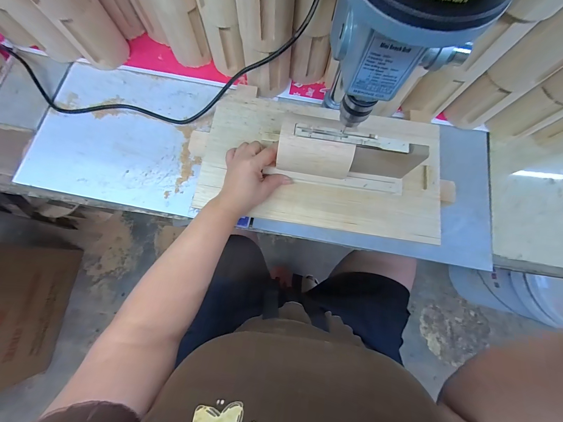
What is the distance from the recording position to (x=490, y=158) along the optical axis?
1.431 feet

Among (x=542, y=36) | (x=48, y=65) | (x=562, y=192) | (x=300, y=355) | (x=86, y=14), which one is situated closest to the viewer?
(x=300, y=355)

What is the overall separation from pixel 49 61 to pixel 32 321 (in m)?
0.886

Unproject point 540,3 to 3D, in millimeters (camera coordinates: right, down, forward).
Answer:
(275, -221, 252)

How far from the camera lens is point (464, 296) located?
0.979 m

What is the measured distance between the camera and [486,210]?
1.334ft

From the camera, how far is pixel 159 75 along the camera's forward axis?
0.464 meters

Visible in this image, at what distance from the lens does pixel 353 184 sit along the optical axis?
0.370 meters

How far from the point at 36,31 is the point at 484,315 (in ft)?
5.189

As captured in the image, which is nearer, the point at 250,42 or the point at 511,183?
the point at 250,42

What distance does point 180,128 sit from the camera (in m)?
0.430

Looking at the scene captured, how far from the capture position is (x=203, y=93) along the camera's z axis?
45.3cm

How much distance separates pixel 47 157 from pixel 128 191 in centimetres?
15.9

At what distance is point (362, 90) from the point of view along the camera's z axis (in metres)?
0.205

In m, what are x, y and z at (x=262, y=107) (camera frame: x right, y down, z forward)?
(-0.032, -0.179, 0.410)

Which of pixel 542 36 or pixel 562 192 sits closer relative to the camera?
pixel 542 36

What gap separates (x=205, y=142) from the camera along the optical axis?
0.396 m

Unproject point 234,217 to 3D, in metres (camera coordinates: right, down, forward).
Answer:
(-0.063, 0.009, 0.319)

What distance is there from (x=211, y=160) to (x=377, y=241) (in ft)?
0.971

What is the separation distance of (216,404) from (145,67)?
1.846ft

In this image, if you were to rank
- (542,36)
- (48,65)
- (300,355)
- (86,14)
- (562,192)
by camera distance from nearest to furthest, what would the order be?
(300,355) < (542,36) < (86,14) < (562,192) < (48,65)

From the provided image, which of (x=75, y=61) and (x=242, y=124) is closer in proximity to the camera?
(x=242, y=124)

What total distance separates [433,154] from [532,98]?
0.155 meters
